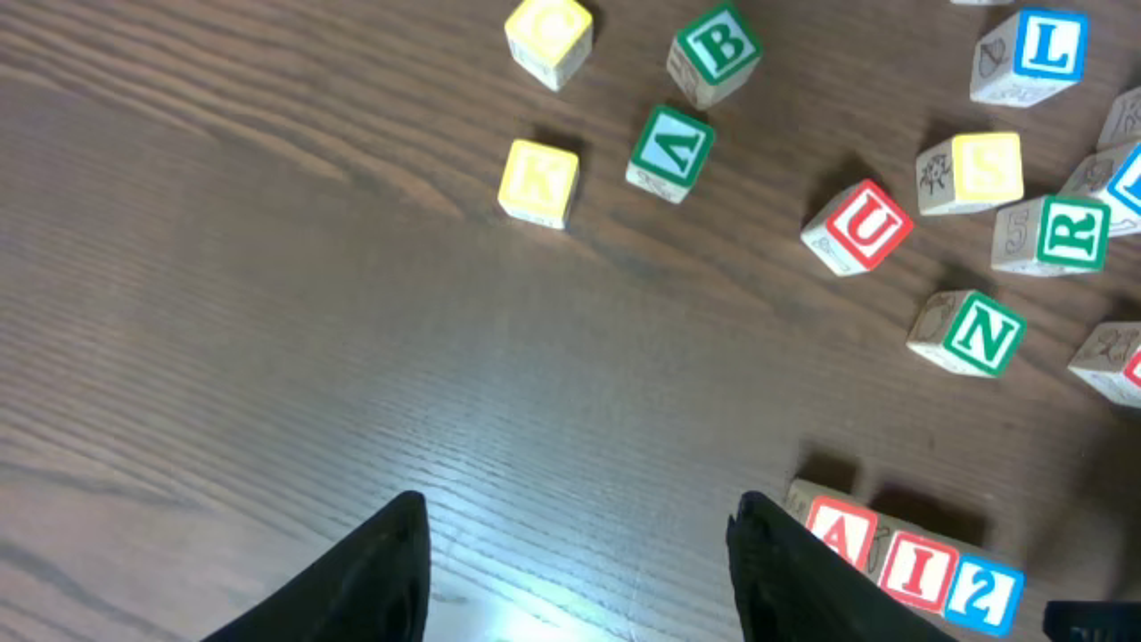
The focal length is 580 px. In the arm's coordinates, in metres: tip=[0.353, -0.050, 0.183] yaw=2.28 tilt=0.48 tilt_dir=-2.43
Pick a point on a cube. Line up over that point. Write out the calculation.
Cube: at (715, 50)
Going straight down, the gripper lands at: (572, 400)
Gap right in the picture: about 0.062 m
Gap up in the picture: about 0.159 m
Picture right, in the arm's axes = (cos(yaw), sin(yaw)) = (cos(2.28), sin(2.28)) = (-0.651, 0.759)
Picture up, in the arm's axes = (-sin(yaw), cos(yaw)) = (-0.759, -0.651)
Move = gap right * picture right + gap up * picture up = 0.062 * (-0.651, 0.759) + 0.159 * (-0.759, -0.651) = (-0.161, -0.056) m
Target = tip + move = (0.353, -0.050) + (-0.161, -0.056) = (0.192, -0.106) m
Length of the move = sqrt((-0.161)^2 + (-0.056)^2) = 0.170 m
Lined up already (within 0.02 m)? 0.170 >= 0.02, so no
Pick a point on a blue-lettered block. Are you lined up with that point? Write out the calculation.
Blue-lettered block: at (981, 609)
Going straight down, the gripper lands at: (572, 400)
Gap right in the picture: about 0.180 m
Gap up in the picture: about -0.086 m
Picture right, in the arm's axes = (cos(yaw), sin(yaw)) = (cos(2.28), sin(2.28)) = (-0.651, 0.759)
Picture up, in the arm's axes = (-sin(yaw), cos(yaw)) = (-0.759, -0.651)
Move = gap right * picture right + gap up * picture up = 0.180 * (-0.651, 0.759) + (-0.086) * (-0.759, -0.651) = (-0.052, 0.193) m
Target = tip + move = (0.353, -0.050) + (-0.052, 0.193) = (0.301, 0.143) m
Length of the move = sqrt((-0.052)^2 + 0.193^2) = 0.200 m
Lined up (within 0.02 m)? 0.200 >= 0.02, so no
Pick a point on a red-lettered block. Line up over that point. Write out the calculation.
Red-lettered block: at (861, 225)
Going straight down, the gripper lands at: (572, 400)
Gap right in the picture: about 0.126 m
Gap up in the picture: about 0.082 m
Picture right, in the arm's axes = (cos(yaw), sin(yaw)) = (cos(2.28), sin(2.28)) = (-0.651, 0.759)
Picture up, in the arm's axes = (-sin(yaw), cos(yaw)) = (-0.759, -0.651)
Move = gap right * picture right + gap up * picture up = 0.126 * (-0.651, 0.759) + 0.082 * (-0.759, -0.651) = (-0.144, 0.042) m
Target = tip + move = (0.353, -0.050) + (-0.144, 0.042) = (0.209, -0.008) m
Length of the move = sqrt((-0.144)^2 + 0.042^2) = 0.150 m
Lined up already (within 0.02 m)? 0.150 >= 0.02, so no
